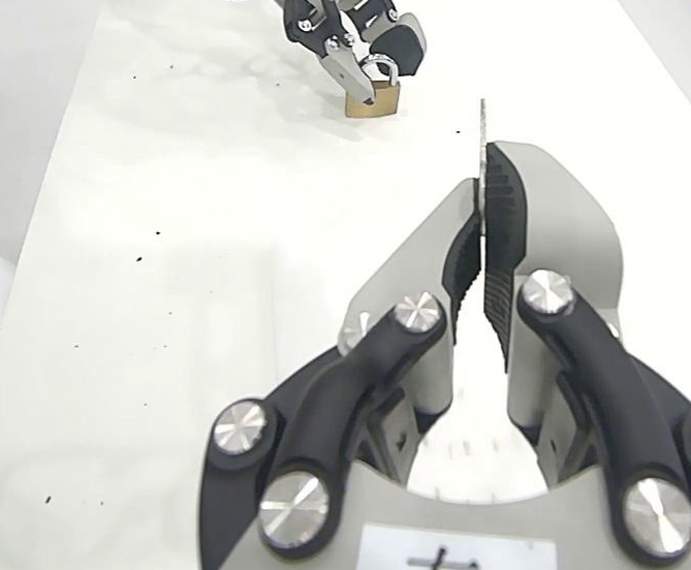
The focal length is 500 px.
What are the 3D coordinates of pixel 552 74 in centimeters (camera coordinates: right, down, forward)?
(21.8, -21.8, 46.2)

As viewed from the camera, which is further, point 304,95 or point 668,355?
point 304,95

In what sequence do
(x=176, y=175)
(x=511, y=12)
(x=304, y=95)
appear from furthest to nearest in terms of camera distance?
(x=511, y=12)
(x=304, y=95)
(x=176, y=175)

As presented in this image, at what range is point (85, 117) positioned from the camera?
0.41 m

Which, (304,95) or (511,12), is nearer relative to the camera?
(304,95)

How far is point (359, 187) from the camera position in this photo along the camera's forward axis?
1.258 ft

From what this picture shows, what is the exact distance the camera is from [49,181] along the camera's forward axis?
1.239 feet

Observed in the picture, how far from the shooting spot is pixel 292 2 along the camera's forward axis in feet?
1.11

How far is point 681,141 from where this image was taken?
0.42 metres

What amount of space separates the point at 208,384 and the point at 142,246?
0.11 m

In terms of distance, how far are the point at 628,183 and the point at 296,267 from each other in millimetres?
297

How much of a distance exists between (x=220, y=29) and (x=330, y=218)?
0.790ft

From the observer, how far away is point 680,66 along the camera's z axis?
1.72 meters

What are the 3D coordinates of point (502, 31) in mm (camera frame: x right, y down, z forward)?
(175, -281, 493)

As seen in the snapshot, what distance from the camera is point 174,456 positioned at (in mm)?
299

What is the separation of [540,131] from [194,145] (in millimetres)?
298

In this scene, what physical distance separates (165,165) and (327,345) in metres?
0.18

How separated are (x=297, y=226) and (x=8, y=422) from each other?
190 mm

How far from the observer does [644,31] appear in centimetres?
183.2

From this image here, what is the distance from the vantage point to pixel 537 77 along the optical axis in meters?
0.46

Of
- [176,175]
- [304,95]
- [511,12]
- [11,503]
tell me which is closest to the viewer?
[11,503]

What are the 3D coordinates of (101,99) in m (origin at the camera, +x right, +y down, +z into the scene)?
(-0.192, -0.146, 0.415)

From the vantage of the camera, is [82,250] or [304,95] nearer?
[82,250]
